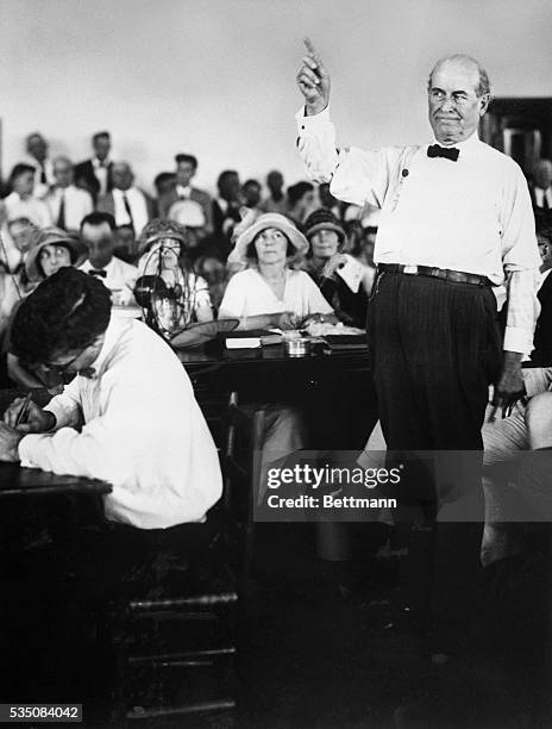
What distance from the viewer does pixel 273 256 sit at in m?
3.65

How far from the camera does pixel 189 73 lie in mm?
2549

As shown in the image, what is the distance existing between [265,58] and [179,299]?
952 millimetres

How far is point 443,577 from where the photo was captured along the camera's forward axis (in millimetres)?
2510

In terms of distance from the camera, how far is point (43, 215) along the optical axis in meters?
3.06

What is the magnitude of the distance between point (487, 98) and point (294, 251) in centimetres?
141

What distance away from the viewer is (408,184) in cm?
242

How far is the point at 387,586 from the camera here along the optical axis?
2521 mm

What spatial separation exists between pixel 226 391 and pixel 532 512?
1.04 metres

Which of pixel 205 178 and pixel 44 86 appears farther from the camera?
pixel 205 178

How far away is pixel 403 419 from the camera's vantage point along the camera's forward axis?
2.51 m

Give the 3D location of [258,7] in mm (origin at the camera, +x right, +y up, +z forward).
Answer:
(-52, 1079, 2471)

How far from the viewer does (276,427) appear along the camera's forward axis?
2.63 m

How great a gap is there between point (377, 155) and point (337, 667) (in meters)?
1.50

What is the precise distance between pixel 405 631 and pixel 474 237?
119 cm

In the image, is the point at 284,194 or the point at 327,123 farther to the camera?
the point at 284,194

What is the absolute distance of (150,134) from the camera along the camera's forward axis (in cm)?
269

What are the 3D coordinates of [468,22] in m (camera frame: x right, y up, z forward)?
(0.58, 1.04, 2.48)

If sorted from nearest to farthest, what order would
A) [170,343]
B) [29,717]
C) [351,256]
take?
[29,717], [170,343], [351,256]

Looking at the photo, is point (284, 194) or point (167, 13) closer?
point (167, 13)

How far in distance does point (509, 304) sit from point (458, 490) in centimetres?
58

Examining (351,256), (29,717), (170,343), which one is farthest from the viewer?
(351,256)

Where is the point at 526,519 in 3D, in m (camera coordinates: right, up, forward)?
(0.79, -0.49, 2.59)
